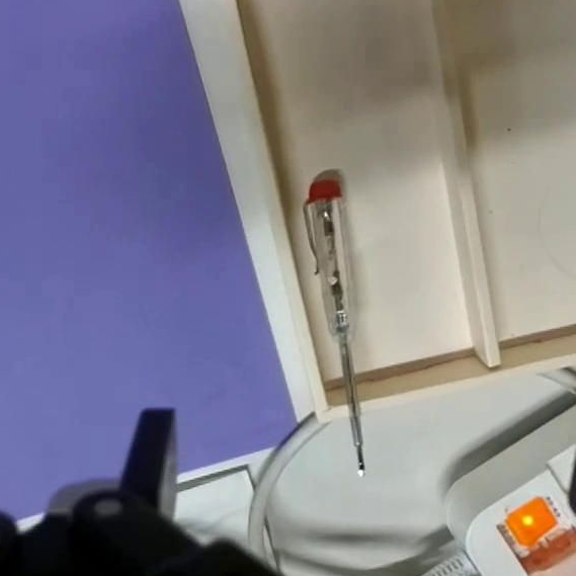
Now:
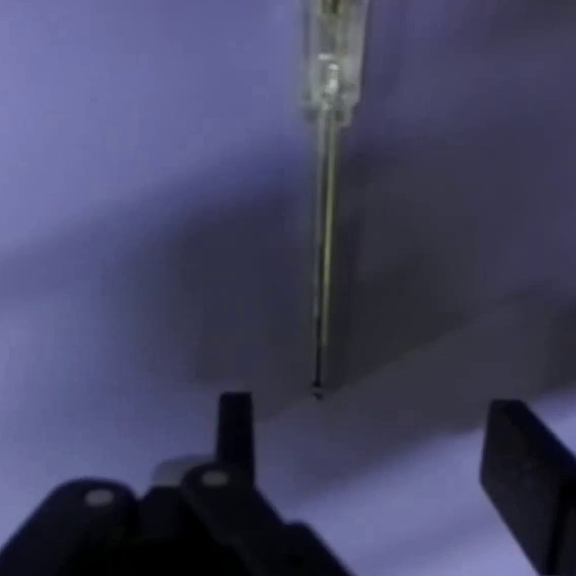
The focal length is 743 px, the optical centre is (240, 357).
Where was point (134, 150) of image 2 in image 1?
out of view
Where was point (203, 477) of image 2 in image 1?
on the gripper
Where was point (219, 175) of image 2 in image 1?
out of view
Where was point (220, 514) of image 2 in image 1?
on the gripper
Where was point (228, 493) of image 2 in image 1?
on the gripper
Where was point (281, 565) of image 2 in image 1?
on the gripper
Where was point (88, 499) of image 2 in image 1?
on the gripper
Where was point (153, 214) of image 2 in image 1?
out of view
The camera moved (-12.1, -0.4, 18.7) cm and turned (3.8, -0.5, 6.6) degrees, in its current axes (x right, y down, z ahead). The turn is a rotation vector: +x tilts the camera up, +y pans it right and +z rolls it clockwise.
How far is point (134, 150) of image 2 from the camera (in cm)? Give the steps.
Match in image 1: out of view, so can't triangulate
Estimated depth ≈ 16.9 cm
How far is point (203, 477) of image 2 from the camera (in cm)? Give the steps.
Match in image 1: it moves with the camera, so can't triangulate
Estimated depth ≈ 12.4 cm
